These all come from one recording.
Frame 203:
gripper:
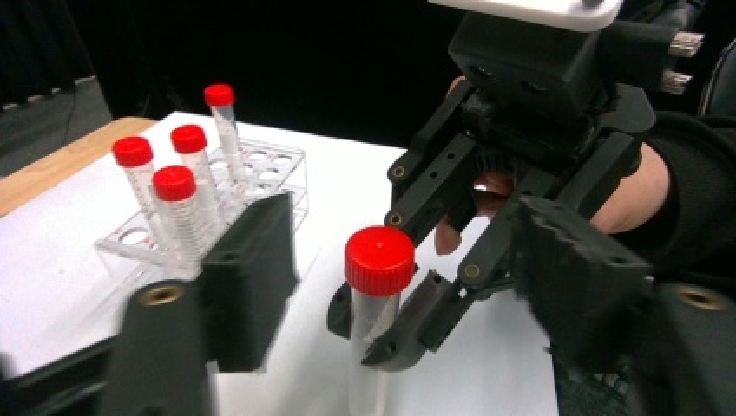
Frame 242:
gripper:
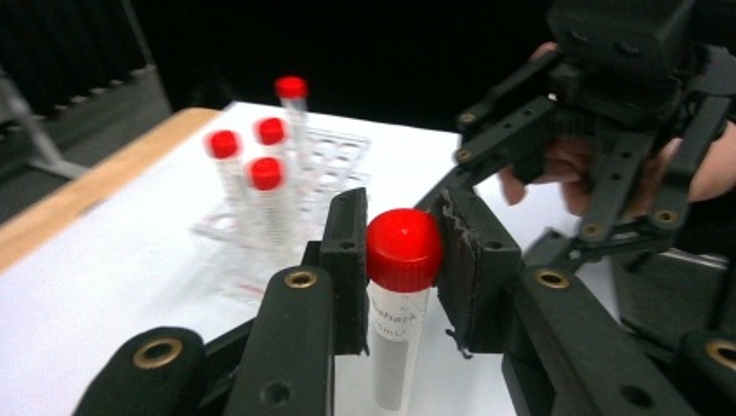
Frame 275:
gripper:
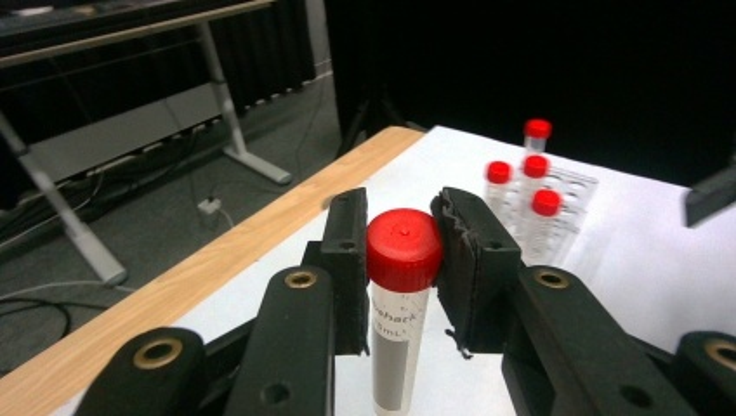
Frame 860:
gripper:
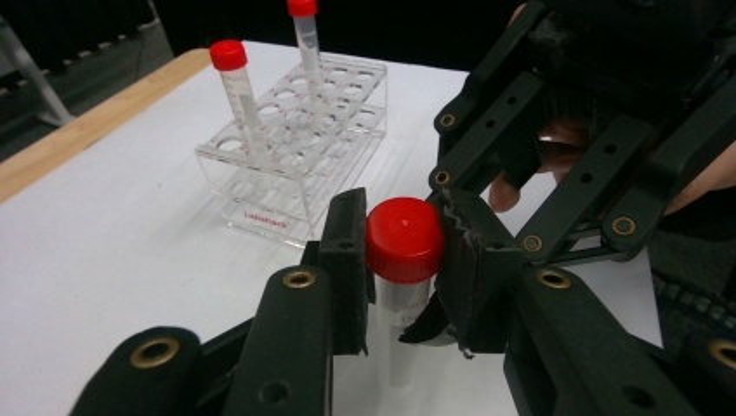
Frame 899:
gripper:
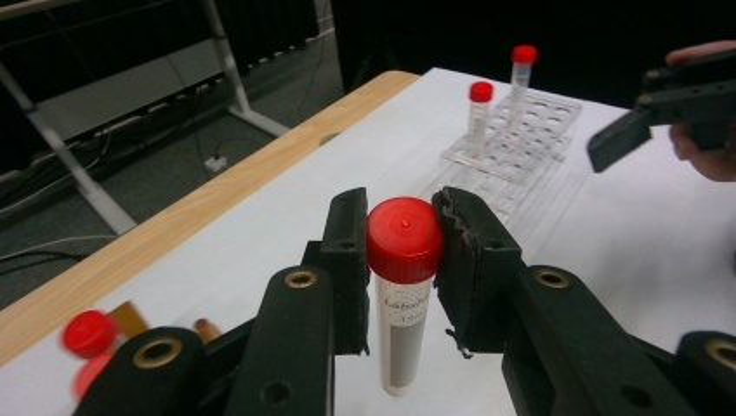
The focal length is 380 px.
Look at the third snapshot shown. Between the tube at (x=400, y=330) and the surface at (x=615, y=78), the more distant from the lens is the surface at (x=615, y=78).
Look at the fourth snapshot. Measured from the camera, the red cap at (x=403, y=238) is 9 cm away.
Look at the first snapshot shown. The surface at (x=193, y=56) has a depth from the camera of 119 cm.
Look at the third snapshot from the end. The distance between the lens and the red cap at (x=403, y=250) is 9 cm.
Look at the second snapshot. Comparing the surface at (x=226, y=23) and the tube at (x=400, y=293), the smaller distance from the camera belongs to the tube at (x=400, y=293).
